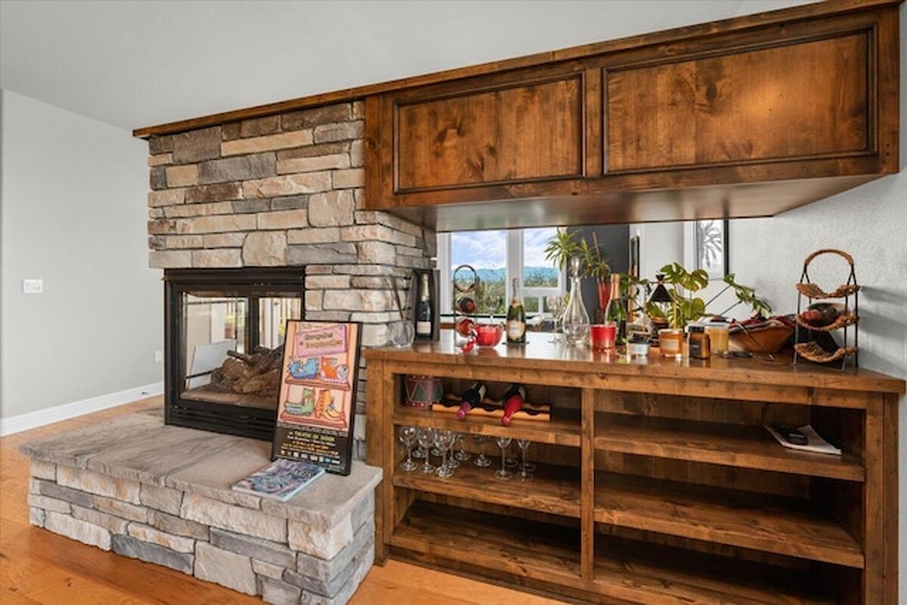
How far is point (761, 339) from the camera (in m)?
1.685
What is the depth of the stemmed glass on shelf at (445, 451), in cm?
187.2
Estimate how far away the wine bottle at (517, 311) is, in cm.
201.0
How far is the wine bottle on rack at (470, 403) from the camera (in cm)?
184.1
